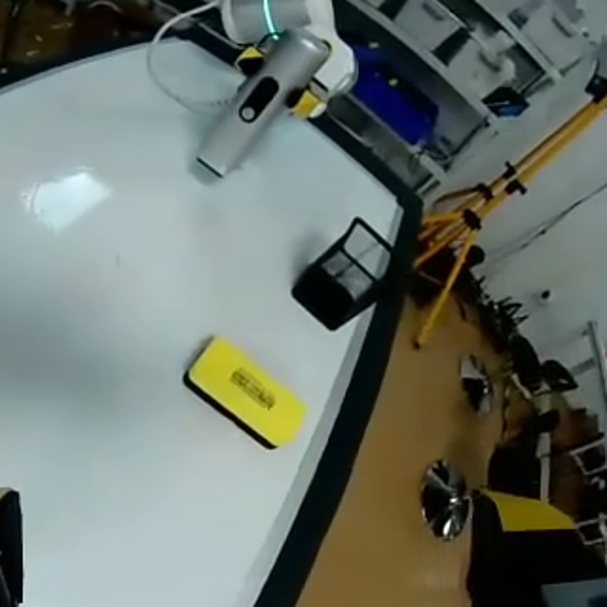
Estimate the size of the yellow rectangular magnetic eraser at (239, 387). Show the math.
True size ≈ 11.0 cm
Edges: (200, 356), (296, 433)
Size in the image = √((296 − 200)² + (433 − 356)²) = 123 px
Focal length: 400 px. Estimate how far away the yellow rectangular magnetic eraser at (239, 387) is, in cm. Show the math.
Distance = focal length × true size / size in the image = 400 × 11.0 / 123 = 35.8 cm
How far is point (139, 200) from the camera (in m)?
0.42
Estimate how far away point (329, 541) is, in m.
1.19
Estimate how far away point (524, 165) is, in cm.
156.3
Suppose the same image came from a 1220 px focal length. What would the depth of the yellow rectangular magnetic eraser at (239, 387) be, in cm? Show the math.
Distance = focal length × true size / size in the image = 1220 × 11.0 / 123 = 109.1 cm
